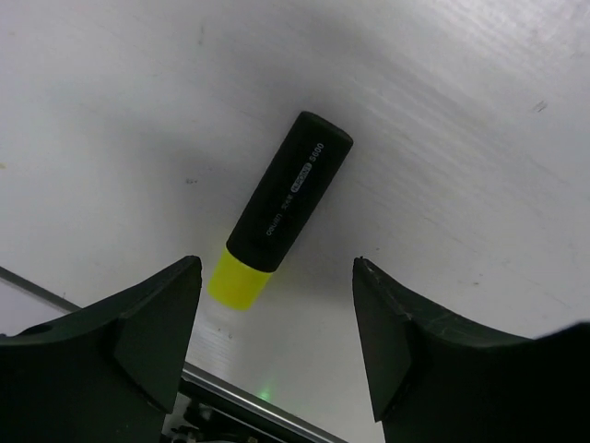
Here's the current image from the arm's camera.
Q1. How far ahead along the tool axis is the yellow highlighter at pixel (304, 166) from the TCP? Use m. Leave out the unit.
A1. 0.028

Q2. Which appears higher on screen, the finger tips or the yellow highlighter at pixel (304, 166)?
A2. the yellow highlighter at pixel (304, 166)

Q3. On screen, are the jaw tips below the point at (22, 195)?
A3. yes

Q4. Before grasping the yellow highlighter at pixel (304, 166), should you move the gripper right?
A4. yes

